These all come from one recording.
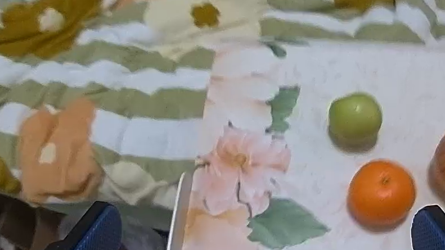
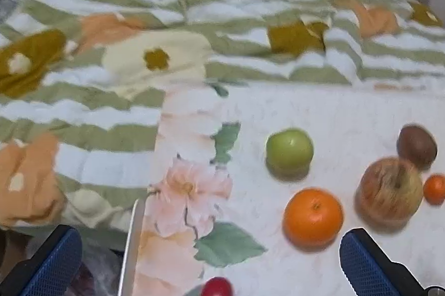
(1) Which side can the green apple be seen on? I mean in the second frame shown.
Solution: Right
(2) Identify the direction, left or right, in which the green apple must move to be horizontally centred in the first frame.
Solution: Left
